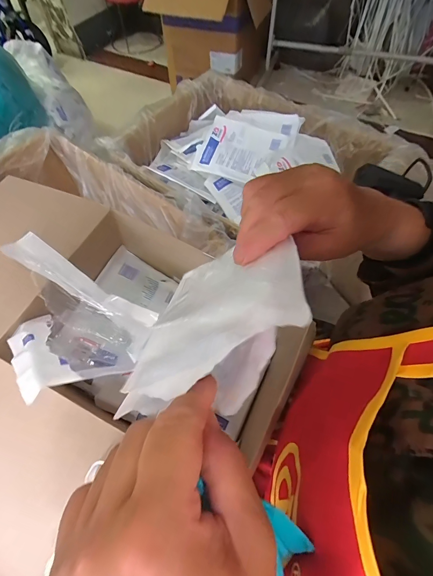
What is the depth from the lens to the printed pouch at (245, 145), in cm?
61.9
